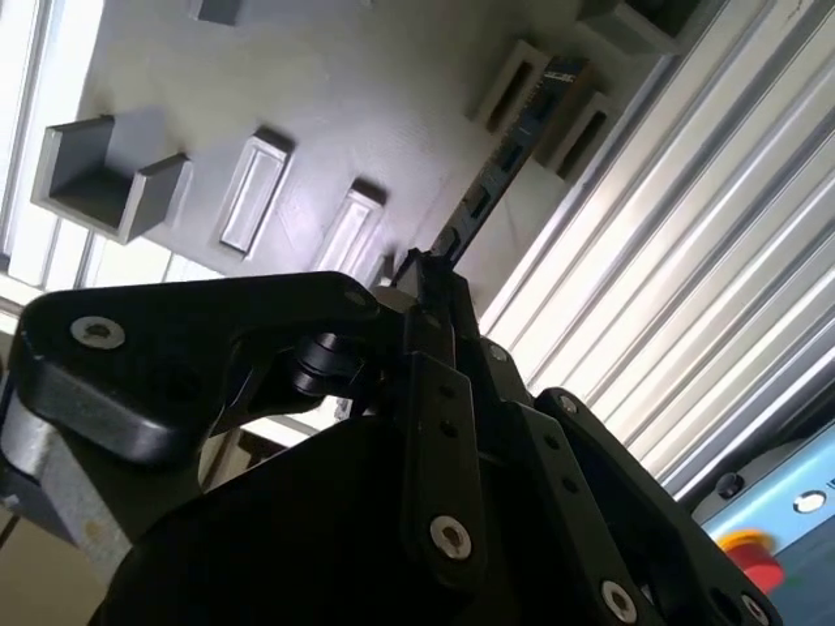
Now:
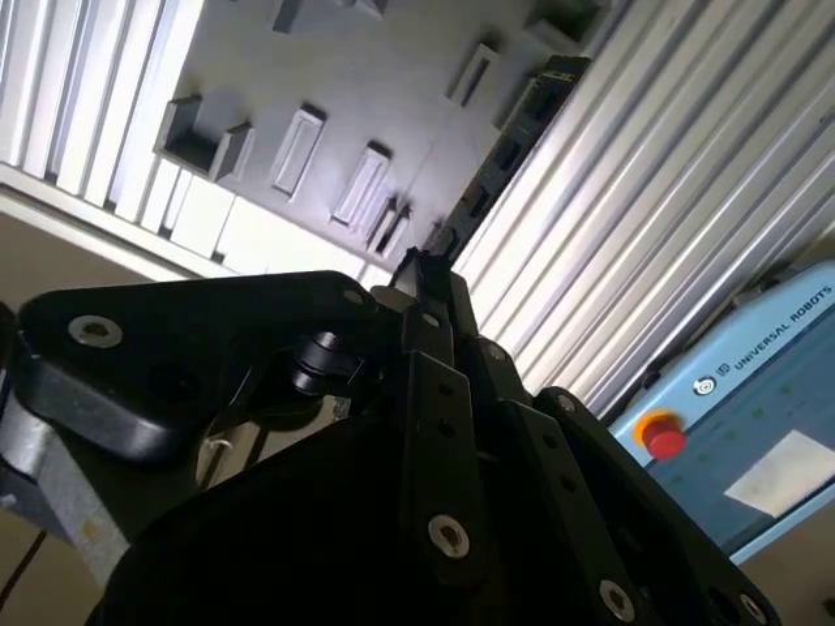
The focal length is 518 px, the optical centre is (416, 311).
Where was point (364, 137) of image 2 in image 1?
[348, 174]
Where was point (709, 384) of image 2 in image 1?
[815, 499]
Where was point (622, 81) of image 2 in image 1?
[716, 94]
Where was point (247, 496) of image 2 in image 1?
on the gripper
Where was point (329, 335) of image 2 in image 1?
moved
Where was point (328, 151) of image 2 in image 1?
[296, 194]
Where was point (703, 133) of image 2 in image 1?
[825, 165]
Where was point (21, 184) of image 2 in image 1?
out of view
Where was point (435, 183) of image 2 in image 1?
hidden
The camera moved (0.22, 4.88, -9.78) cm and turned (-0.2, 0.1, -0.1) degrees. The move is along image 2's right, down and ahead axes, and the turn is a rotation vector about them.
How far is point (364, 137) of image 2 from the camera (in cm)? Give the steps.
Same point in image 1: (348, 174)
Lens distortion: small
Corrected for the turn = (348, 174) rotated by (0.2, -0.1, 0.1) degrees = (347, 172)
Parallax in y = 172 - 137 = 35 px
Pixels from centre = 172 - 311 = -139 px
Depth = (focal length × move down - pixels from centre × move ahead) / parallax = (518 × 4.88 - (-139) × (-9.78)) / 35 = (2527.84 - 1359.42) / 35 = 1168.42 / 35 = 33.4 cm
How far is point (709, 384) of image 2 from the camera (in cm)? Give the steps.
Same point in image 1: (815, 499)
Lens distortion: small
Corrected for the turn = (815, 499) rotated by (0.2, -0.1, 0.1) degrees = (813, 497)
Parallax in y = 497 - 384 = 113 px
Pixels from centre = 497 - 311 = 186 px
Depth = (focal length × move down - pixels from centre × move ahead) / parallax = (518 × 4.88 - 186 × (-9.78)) / 113 = (2527.84 - (-1819.08)) / 113 = 4346.92 / 113 = 38.5 cm
